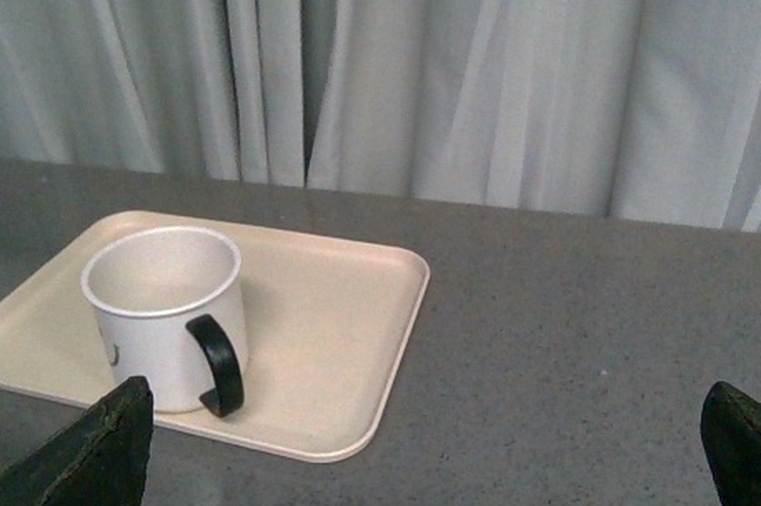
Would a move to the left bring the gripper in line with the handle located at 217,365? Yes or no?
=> yes
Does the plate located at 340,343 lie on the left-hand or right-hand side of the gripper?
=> left
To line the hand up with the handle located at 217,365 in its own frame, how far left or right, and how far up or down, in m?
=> left 0.095 m, down 0.169 m
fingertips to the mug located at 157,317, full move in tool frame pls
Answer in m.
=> left 0.131 m, down 0.150 m, forward 0.230 m
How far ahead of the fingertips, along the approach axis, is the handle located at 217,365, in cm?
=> 21.0 cm
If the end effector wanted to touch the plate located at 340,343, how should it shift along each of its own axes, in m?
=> left 0.033 m, down 0.227 m, forward 0.304 m
